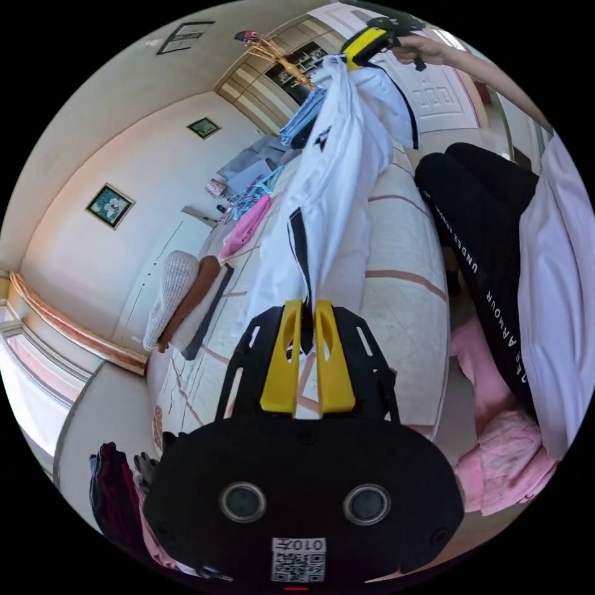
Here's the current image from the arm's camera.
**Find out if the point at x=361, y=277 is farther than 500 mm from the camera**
no

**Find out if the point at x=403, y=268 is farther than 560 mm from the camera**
no

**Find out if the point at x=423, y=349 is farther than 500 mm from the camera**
no

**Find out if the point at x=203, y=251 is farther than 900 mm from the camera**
yes

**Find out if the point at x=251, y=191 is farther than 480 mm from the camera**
yes

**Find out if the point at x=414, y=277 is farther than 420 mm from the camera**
no

